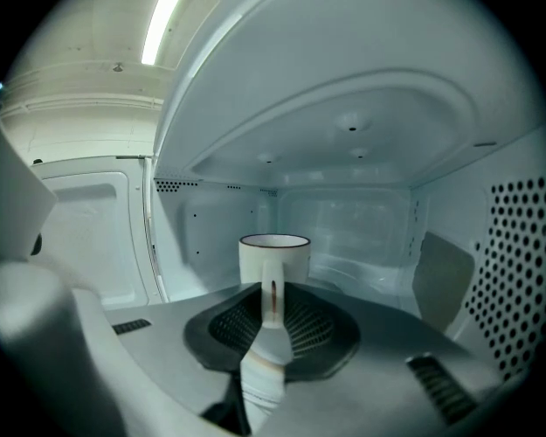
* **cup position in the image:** (274, 257)
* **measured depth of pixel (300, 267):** 0.12 meters
